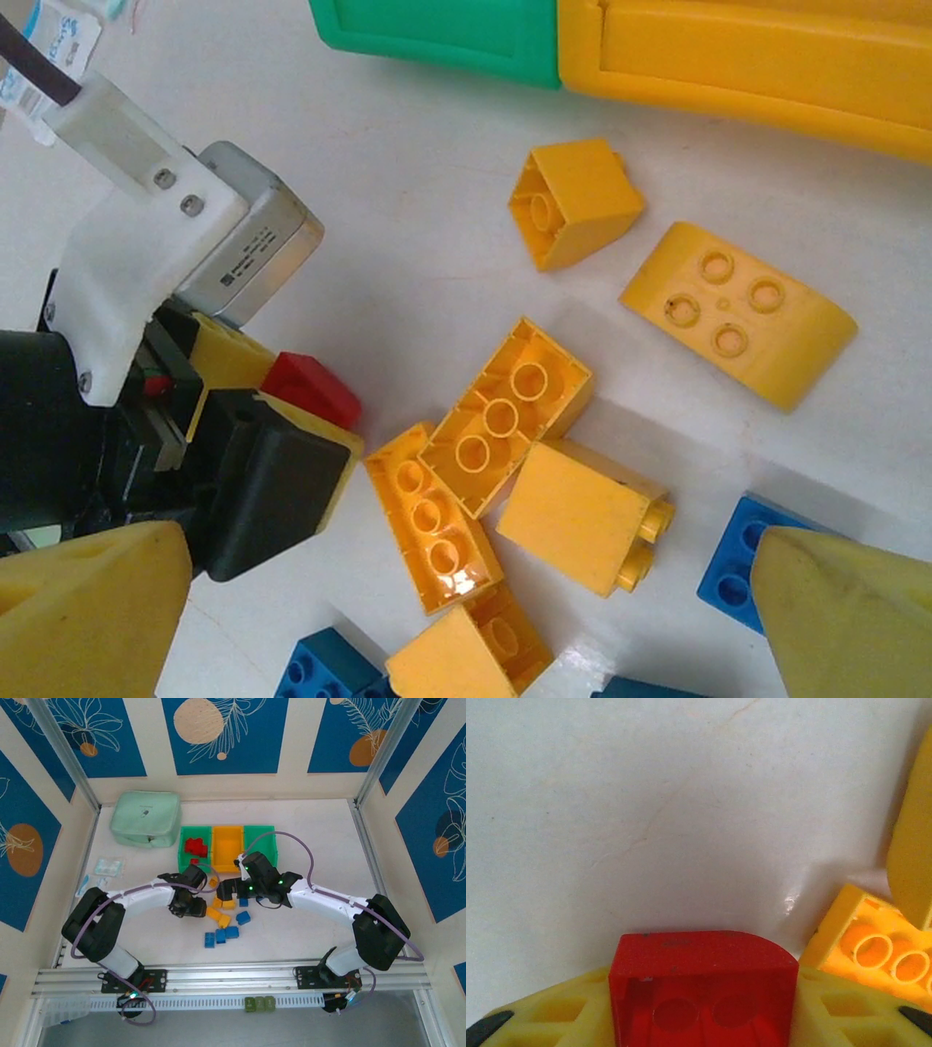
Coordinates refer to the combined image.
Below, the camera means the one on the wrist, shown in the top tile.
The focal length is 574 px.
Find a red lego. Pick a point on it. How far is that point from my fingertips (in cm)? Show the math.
Where the fingertips would meet: at (471, 552), depth ≈ 9.4 cm
Red lego: at (315, 386), depth ≈ 22.3 cm
Ahead = object depth − fingertip depth = 22.3 − 9.4 = 12.9 cm
Right of the fingertips ≈ -5.9 cm
Down from the fingertips ≈ -1.9 cm
Straight-line distance = √(ahead² + right² + down²) = √(12.9² + (-5.9)² + (-1.9)²) = 14.3 cm
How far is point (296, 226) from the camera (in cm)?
16.3
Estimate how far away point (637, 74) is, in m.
0.170
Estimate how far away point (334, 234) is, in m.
0.270
